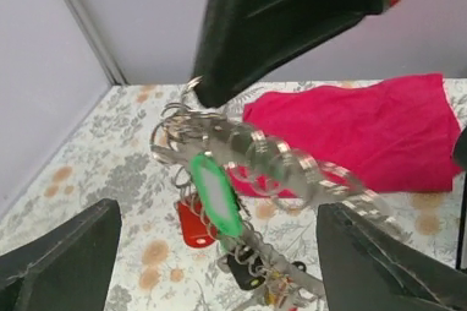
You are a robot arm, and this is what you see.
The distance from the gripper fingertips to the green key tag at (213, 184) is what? 2 in
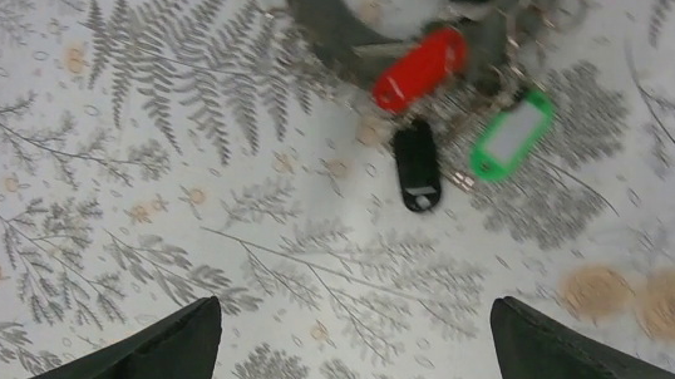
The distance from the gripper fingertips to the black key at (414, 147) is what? 5 in
